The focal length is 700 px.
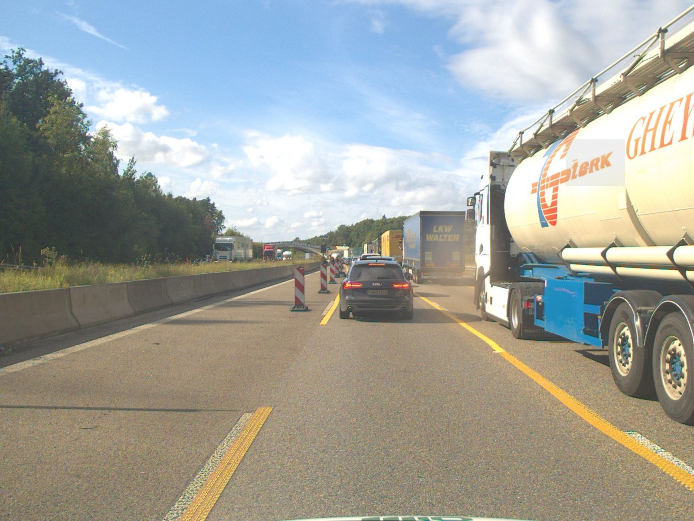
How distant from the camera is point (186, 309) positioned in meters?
20.2

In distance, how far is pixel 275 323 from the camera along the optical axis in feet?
53.4

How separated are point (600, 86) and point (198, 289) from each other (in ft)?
62.2

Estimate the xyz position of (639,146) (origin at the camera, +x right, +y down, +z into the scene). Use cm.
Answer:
(318, -119, 748)

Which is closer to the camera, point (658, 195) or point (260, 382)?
point (658, 195)

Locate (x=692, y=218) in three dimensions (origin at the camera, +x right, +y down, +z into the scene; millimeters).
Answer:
(3357, -389, 6659)

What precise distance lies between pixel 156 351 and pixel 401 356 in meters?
3.92

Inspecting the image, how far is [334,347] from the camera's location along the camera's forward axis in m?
12.0

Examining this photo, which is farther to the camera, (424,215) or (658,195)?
(424,215)

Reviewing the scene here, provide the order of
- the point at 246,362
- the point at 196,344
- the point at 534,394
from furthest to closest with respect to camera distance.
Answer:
1. the point at 196,344
2. the point at 246,362
3. the point at 534,394

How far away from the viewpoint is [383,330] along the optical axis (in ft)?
48.6

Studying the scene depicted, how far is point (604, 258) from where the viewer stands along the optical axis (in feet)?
29.3

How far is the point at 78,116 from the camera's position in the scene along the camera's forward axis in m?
68.1

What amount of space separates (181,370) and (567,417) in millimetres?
5157

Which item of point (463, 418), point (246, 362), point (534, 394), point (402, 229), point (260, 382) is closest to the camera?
point (463, 418)

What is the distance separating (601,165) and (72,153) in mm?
66619

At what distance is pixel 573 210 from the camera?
391 inches

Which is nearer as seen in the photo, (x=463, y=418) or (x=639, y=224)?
(x=463, y=418)

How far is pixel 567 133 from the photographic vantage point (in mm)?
11076

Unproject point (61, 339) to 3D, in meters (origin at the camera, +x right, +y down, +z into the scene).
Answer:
(-5.29, 1.39, 13.27)

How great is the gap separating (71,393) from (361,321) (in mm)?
9694

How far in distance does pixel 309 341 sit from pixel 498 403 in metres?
5.84

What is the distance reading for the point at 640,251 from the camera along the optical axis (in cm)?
778
